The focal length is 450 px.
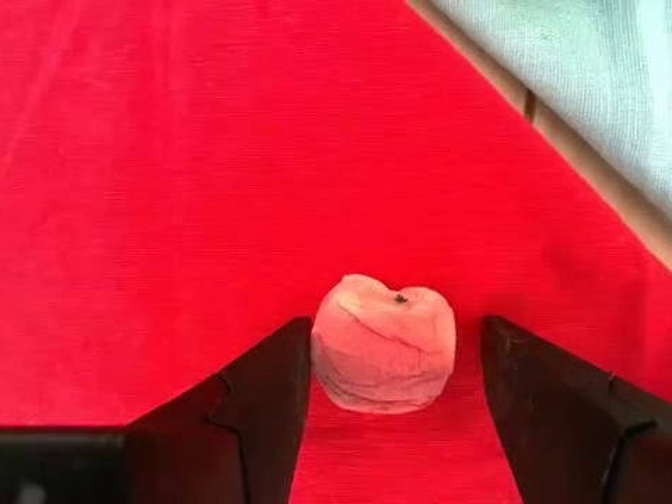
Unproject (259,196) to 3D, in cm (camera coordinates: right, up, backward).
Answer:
(-1.7, 1.2, -10.0)

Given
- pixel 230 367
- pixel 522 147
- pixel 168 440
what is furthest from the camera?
pixel 522 147

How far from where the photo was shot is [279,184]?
100 millimetres

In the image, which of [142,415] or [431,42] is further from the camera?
[431,42]

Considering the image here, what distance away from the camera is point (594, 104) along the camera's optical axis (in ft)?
0.311

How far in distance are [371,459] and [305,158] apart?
68 millimetres

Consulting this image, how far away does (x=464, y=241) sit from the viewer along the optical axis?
0.097 meters

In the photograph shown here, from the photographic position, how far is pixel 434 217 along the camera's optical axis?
3.84 inches

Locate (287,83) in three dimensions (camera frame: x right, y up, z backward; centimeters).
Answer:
(-1.0, 3.6, -9.9)

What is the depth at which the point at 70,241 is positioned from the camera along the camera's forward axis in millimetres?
104

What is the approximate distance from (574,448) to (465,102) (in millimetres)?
68

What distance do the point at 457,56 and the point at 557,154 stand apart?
0.030m

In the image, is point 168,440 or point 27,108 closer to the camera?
point 168,440

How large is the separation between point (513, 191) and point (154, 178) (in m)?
0.079

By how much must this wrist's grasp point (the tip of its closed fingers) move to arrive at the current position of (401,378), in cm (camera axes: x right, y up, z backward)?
(0.1, -0.6, 1.7)

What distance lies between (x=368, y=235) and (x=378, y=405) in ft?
0.118

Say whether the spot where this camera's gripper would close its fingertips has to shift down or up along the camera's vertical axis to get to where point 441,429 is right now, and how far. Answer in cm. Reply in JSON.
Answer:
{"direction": "down", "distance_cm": 1.9}

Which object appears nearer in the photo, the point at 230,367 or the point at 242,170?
the point at 230,367

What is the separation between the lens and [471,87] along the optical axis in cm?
9.6

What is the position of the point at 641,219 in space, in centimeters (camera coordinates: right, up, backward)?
(6.6, 0.7, -9.7)

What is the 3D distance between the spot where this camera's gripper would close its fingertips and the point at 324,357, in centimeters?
2.1

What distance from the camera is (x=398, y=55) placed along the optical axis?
9.6 cm

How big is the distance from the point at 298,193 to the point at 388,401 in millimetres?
48

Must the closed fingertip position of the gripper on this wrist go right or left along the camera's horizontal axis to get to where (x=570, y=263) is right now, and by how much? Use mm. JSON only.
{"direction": "right", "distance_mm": 38}

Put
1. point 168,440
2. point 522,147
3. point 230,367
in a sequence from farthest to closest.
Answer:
point 522,147 → point 230,367 → point 168,440

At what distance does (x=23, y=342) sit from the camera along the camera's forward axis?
106mm

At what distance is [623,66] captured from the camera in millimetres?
95
